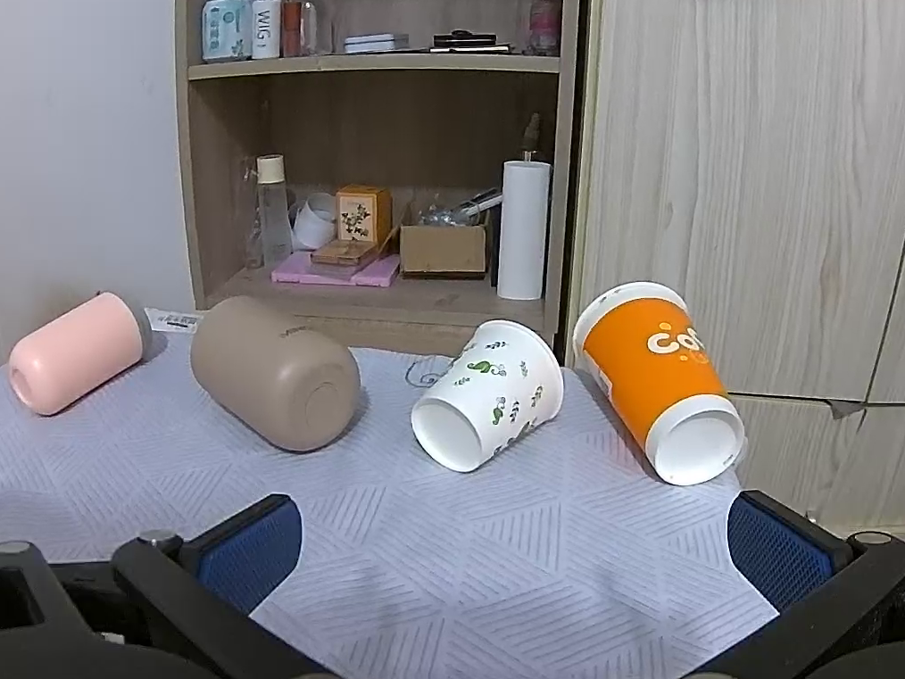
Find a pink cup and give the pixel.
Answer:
(75,351)
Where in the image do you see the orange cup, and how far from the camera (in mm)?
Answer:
(658,381), 394 mm
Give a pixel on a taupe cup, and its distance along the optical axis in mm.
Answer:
(276,375), 367 mm
